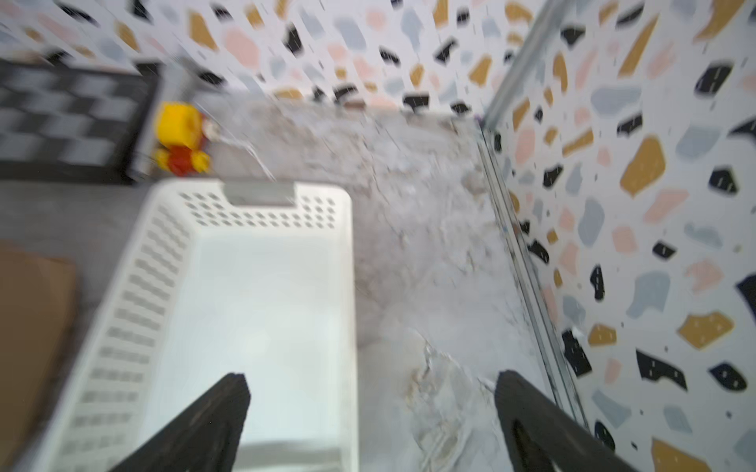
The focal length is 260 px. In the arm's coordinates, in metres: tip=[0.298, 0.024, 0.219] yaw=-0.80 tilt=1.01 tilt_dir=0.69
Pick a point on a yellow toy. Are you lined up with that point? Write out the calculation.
Yellow toy: pixel (180, 131)
Spot straight below the gripper: (349, 396)
Offset right in the picture ≈ -0.240 m
Offset up in the picture ≈ 0.281 m
Picture right, in the arm's axes = (cos(yaw), sin(yaw)) = (cos(-0.80), sin(-0.80)) = (0.697, -0.717)
Picture up, in the arm's axes = (-sin(yaw), cos(yaw)) = (0.717, 0.697)
Move = offset right × picture right + offset up × picture up = -0.240 × (0.697, -0.717) + 0.281 × (0.717, 0.697) = (0.034, 0.368) m
New position = tip + move = (0.298, 0.024) + (0.034, 0.368) = (0.332, 0.392) m
Length of the move = √(0.034² + 0.368²) = 0.370 m
Lined up (within 0.02 m)? 0.370 ≥ 0.02, so no
